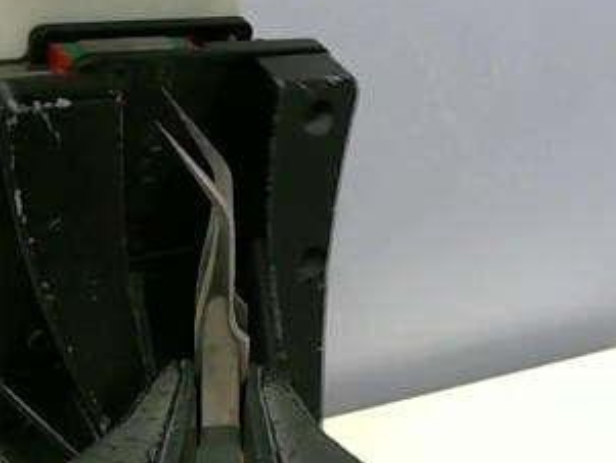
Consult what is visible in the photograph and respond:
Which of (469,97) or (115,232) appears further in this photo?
(469,97)

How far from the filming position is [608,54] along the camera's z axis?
0.651m

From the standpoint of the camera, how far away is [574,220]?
28.68 inches

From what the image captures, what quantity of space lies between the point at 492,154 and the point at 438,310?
0.151 m

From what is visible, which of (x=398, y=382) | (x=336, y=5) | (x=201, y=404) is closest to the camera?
(x=201, y=404)

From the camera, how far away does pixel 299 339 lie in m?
0.175

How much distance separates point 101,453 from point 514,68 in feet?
1.923

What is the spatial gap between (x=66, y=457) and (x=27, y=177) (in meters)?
0.076

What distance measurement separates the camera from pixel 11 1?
0.151 metres

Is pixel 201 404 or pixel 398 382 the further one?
pixel 398 382

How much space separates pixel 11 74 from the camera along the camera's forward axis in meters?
0.145

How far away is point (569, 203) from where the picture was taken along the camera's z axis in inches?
28.29

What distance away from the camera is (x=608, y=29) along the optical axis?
0.641 m

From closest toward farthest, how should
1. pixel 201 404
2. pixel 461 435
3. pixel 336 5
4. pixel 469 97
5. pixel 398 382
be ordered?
pixel 201 404 → pixel 336 5 → pixel 469 97 → pixel 461 435 → pixel 398 382

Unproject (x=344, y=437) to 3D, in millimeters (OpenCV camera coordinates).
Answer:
(30, 176, 687)

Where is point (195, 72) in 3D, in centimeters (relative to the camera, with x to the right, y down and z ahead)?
(-2.3, -3.1, 16.0)

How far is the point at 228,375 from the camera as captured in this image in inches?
5.49

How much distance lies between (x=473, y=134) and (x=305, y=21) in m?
0.172

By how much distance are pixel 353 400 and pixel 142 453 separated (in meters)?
0.678

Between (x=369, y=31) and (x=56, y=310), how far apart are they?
468 millimetres

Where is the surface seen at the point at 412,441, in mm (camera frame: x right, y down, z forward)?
(87, 177, 684)

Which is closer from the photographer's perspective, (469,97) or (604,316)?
(469,97)

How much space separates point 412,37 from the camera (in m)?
0.592
